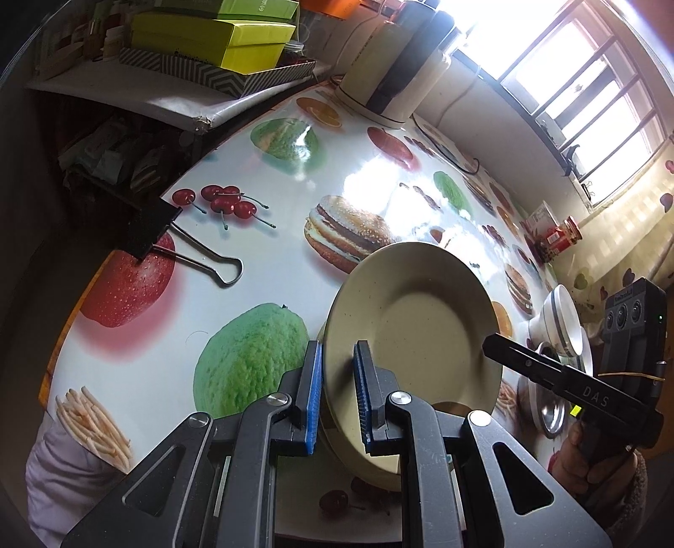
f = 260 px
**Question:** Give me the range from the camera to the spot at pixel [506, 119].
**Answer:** roughly 47.8 cm

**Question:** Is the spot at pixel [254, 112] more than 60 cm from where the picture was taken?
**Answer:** no

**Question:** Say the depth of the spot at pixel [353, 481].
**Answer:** roughly 13.3 cm

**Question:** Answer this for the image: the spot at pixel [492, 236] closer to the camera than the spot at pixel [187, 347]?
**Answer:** no

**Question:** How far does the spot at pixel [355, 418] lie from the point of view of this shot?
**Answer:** roughly 11.3 cm

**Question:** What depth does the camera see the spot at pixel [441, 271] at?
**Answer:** roughly 16.9 cm

